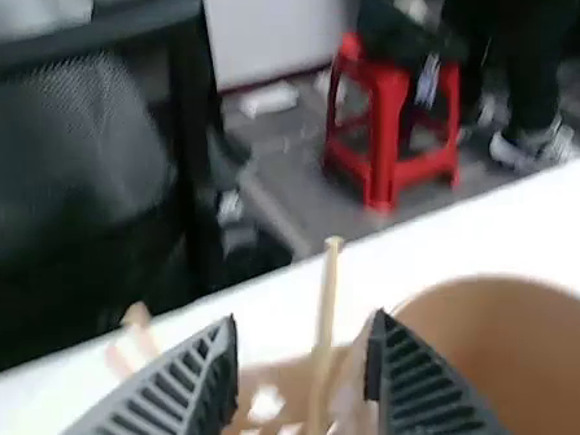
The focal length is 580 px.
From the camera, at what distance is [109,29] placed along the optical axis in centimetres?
40.3

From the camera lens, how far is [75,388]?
37.6 centimetres

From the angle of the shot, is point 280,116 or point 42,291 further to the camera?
point 280,116

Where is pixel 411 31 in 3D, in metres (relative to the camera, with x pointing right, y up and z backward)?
(0.278, 0.424, -1.354)

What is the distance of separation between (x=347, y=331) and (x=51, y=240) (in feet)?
1.139

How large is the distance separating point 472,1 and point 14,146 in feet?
4.596

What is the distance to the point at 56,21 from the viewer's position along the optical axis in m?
0.571

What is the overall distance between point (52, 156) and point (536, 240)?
1.343ft

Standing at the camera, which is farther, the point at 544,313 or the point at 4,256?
the point at 4,256

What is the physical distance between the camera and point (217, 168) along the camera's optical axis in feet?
2.484

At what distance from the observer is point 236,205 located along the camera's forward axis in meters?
0.733

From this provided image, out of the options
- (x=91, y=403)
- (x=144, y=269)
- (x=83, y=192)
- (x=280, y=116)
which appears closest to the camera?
(x=91, y=403)

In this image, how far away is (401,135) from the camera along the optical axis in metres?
1.689

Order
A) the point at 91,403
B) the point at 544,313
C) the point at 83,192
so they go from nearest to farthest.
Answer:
the point at 544,313 → the point at 91,403 → the point at 83,192

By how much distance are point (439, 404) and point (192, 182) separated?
0.540 m

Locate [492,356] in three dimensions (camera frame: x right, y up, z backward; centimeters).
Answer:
(6.9, -4.7, -20.3)

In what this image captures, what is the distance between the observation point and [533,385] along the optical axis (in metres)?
0.198

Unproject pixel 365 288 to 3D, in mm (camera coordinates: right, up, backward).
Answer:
(54, -52, -425)

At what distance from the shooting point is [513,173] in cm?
167.0

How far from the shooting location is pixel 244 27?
6.452 ft

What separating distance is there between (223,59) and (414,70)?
0.818 meters

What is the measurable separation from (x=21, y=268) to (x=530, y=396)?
534 millimetres

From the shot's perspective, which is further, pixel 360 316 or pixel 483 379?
pixel 360 316
